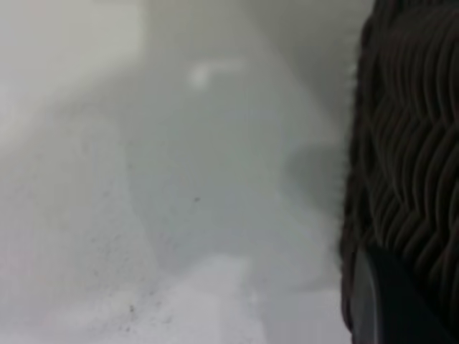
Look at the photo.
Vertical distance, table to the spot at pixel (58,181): 0 millimeters
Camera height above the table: 163 millimeters
